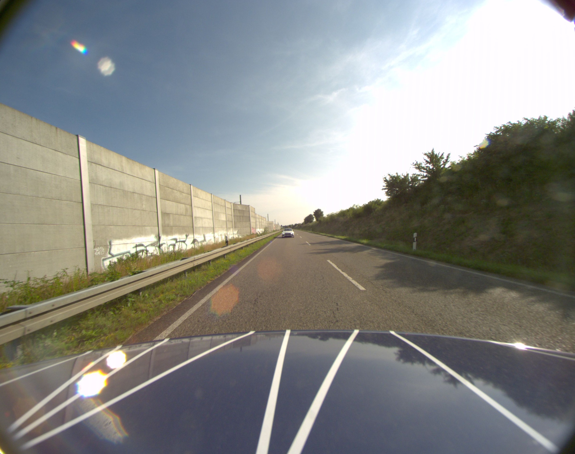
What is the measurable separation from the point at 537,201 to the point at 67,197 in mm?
21002

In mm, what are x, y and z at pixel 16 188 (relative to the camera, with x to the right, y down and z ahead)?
(-9359, -1398, 6947)

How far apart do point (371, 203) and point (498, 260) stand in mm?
24937

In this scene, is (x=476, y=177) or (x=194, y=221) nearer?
(x=476, y=177)

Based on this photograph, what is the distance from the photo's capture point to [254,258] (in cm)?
1099

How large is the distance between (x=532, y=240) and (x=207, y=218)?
930 inches

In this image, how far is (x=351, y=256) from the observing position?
10.9m

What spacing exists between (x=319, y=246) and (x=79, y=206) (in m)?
14.4

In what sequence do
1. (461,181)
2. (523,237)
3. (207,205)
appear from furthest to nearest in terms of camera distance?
(207,205), (461,181), (523,237)

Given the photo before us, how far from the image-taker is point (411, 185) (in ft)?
77.3

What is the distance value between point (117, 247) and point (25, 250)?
3688 mm

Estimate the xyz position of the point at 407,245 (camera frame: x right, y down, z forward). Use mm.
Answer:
(8683, 1185, 14749)

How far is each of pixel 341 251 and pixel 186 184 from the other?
48.4 ft

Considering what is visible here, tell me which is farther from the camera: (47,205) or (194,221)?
(194,221)

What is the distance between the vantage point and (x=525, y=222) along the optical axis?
902cm

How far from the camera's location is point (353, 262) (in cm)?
915

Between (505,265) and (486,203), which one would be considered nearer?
(505,265)

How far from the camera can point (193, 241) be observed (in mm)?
18901

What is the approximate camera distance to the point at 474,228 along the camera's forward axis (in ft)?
36.7

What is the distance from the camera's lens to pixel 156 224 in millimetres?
13950

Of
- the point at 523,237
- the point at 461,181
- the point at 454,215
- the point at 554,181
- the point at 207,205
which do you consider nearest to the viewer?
the point at 523,237

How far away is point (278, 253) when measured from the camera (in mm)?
13150

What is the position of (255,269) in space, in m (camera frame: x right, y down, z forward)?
(-1.35, 1.63, 8.15)
